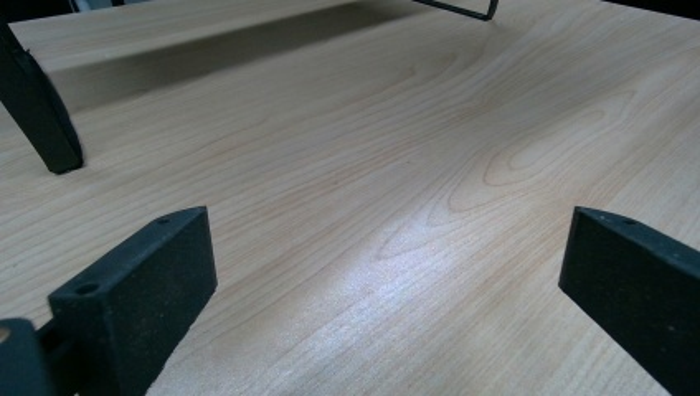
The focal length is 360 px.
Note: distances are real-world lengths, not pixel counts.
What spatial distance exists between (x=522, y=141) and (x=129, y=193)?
146mm

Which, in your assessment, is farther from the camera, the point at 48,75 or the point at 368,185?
the point at 48,75

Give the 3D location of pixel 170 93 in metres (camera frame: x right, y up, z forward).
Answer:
(-0.085, 0.050, 0.171)

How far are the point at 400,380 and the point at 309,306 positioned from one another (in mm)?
26

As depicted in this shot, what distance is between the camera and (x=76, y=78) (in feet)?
0.597

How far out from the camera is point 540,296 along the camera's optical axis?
9.0 centimetres

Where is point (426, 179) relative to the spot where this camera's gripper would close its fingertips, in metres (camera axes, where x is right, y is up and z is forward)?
(0.016, 0.013, 0.012)

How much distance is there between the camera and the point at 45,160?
118 millimetres

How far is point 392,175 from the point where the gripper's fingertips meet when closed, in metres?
0.020

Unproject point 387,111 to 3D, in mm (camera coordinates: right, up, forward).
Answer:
(17, 39, 160)

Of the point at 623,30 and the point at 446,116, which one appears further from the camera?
the point at 623,30

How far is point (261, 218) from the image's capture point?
108mm

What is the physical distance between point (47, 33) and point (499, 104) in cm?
28.4

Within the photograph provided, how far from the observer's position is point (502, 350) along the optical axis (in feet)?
0.259

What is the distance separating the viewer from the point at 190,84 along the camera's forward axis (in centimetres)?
17.7

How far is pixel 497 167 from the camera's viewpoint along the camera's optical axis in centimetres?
13.0

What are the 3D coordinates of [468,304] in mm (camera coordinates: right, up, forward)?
(29, -26, 88)

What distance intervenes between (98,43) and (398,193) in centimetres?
22.4

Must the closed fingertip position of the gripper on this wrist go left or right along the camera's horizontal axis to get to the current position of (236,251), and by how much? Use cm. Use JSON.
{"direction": "left", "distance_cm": 4.1}

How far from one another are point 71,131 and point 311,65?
11.7 cm

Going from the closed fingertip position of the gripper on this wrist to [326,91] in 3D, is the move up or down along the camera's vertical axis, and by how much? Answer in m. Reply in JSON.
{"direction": "up", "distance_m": 0.058}

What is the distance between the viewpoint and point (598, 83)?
0.188 m

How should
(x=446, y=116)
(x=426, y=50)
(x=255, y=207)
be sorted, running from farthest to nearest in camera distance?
(x=426, y=50) → (x=446, y=116) → (x=255, y=207)

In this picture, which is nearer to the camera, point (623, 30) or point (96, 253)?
point (96, 253)

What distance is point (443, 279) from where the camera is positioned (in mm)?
93

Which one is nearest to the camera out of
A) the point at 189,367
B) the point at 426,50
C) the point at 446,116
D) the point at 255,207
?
the point at 189,367

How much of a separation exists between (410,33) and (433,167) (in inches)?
6.04
